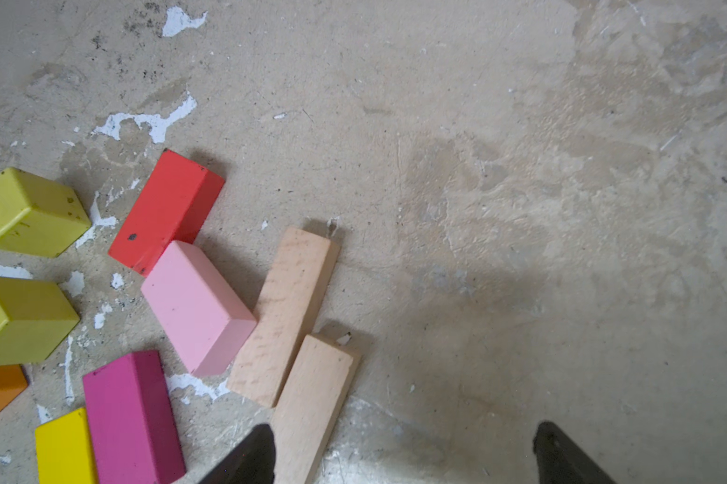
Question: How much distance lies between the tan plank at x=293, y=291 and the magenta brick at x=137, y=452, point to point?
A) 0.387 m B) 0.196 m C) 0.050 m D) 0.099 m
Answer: D

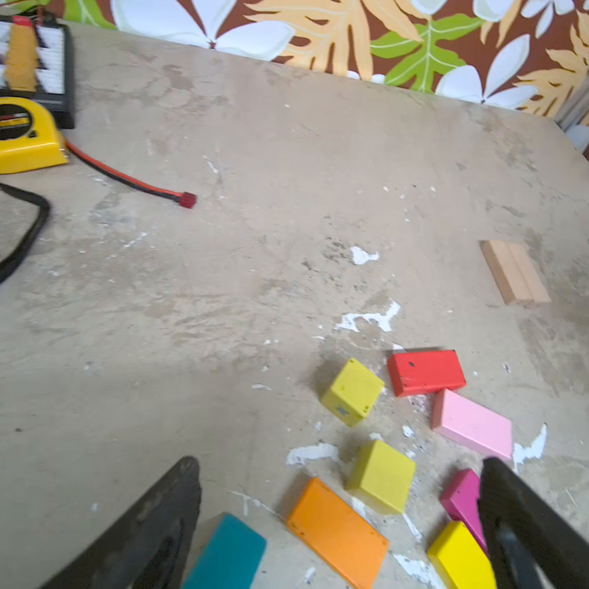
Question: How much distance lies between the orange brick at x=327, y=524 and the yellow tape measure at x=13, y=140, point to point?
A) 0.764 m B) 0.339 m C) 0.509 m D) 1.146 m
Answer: B

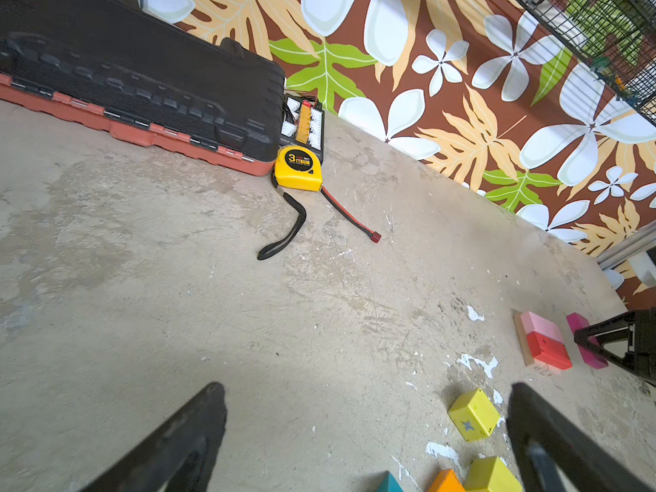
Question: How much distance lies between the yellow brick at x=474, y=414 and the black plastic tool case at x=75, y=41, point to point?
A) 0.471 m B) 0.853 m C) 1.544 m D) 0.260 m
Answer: A

